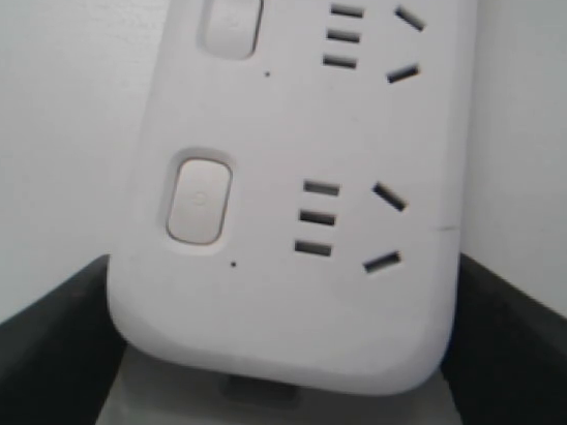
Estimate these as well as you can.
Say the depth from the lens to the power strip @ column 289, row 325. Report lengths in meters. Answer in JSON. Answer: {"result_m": 0.094}
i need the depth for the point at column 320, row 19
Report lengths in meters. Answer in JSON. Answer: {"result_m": 0.106}
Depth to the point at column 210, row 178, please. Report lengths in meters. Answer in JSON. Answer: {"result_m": 0.099}
